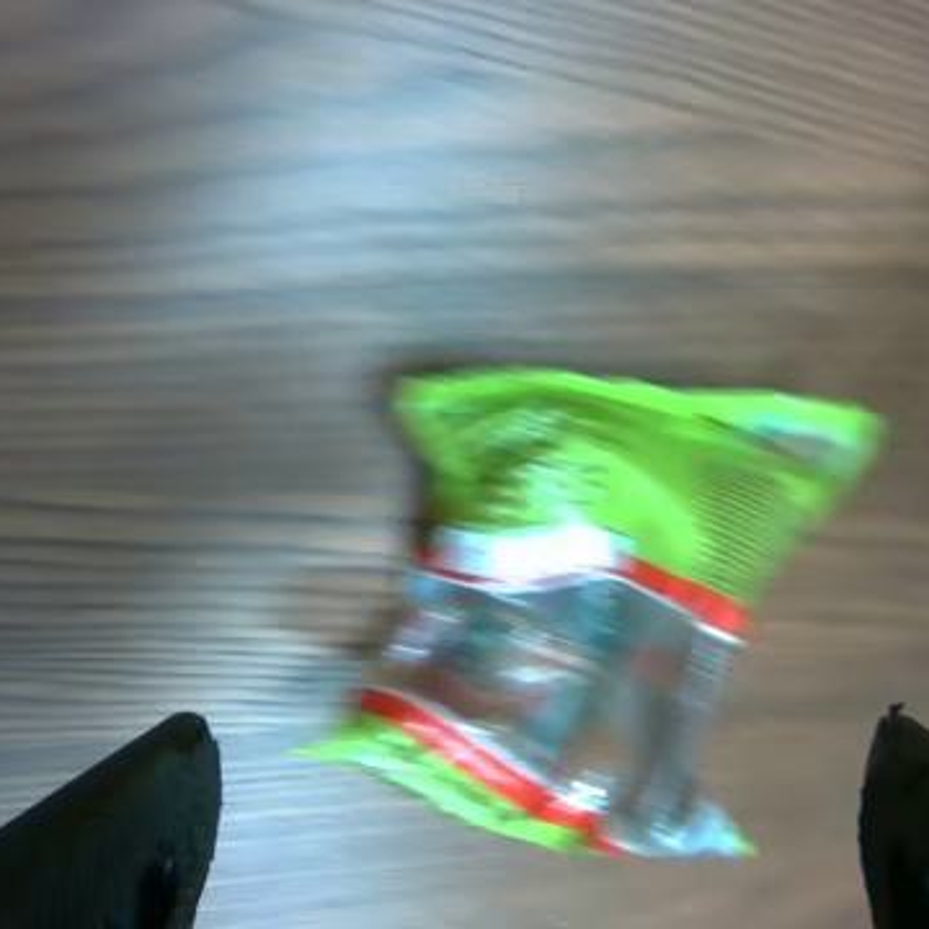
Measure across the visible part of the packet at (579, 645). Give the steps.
True span ≈ 13.0 cm
Edges: (531, 840), (645, 384)
Span in the image = √((645 - 531)² + (840 - 384)²) = 470 px
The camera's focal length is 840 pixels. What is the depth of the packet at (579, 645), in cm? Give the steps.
Depth = focal length × true span / span in the image = 840 × 13.0 / 470 = 23.2 cm
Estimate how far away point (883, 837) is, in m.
0.086
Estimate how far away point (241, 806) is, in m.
0.249
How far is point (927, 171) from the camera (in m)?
0.276
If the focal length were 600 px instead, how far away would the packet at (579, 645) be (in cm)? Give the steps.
Depth = focal length × true span / span in the image = 600 × 13.0 / 470 = 16.6 cm
